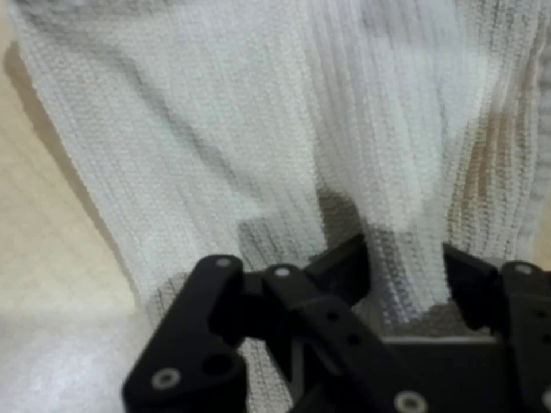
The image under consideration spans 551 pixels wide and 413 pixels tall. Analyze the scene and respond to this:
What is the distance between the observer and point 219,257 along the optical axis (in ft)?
0.420

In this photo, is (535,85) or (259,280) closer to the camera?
(259,280)

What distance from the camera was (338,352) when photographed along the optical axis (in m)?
0.081

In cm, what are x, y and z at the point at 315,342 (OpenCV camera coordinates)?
(0.8, 2.9, 8.8)

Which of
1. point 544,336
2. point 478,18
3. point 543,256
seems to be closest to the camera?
point 544,336

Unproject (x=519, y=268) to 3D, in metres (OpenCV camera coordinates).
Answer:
(0.069, 0.018, 0.115)

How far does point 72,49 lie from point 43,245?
77 millimetres

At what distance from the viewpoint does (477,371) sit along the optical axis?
82 mm

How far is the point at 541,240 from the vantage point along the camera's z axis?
0.176 metres

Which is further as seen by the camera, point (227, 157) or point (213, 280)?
point (227, 157)

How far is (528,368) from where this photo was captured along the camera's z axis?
0.241ft

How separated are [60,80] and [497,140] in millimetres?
163

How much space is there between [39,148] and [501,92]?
18.3cm

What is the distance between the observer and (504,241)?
0.158m

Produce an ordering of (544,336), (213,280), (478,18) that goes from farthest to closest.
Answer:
(478,18) > (213,280) > (544,336)

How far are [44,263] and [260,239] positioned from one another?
0.290ft

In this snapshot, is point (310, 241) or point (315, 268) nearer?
point (315, 268)

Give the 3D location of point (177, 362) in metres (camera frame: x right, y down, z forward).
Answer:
(-0.020, 0.032, 0.087)

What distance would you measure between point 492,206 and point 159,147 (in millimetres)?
129

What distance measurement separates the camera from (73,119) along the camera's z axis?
157 mm

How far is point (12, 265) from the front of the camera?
0.177 m

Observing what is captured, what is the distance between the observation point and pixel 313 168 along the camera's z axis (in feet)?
0.523

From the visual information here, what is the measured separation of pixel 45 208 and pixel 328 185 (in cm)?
11.3
